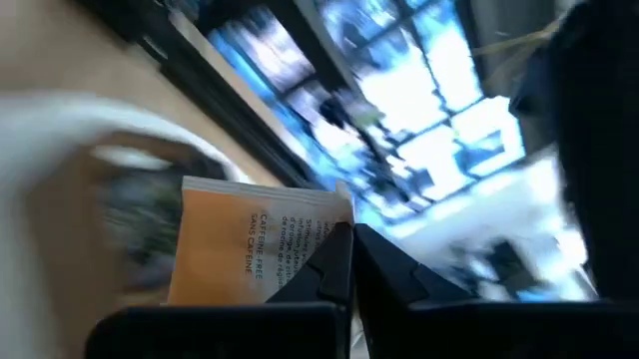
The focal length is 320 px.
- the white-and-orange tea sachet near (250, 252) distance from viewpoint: 107mm
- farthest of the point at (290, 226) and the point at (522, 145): the point at (522, 145)
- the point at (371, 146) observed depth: 3707mm
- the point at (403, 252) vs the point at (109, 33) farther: the point at (109, 33)
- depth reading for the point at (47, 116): 201mm
